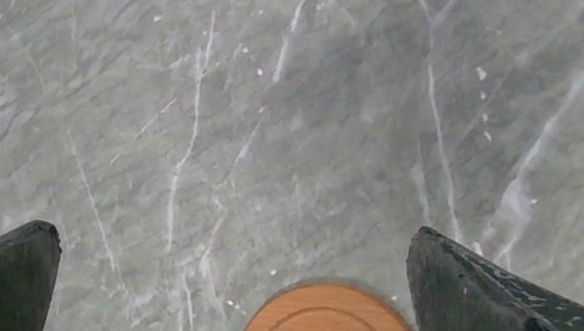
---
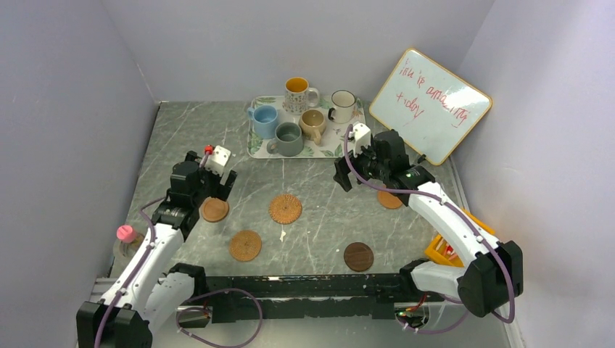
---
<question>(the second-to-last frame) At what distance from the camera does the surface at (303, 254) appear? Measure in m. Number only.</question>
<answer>0.296</answer>
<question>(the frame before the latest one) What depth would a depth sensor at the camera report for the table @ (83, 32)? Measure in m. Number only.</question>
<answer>0.359</answer>
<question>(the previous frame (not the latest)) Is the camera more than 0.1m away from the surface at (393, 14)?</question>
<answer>Yes</answer>
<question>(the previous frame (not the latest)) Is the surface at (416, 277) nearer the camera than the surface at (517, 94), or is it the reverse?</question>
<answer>surface at (416, 277)</answer>
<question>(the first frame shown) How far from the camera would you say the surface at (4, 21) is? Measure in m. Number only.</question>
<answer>0.378</answer>
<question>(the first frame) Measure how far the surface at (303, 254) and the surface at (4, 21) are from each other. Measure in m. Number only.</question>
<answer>0.248</answer>
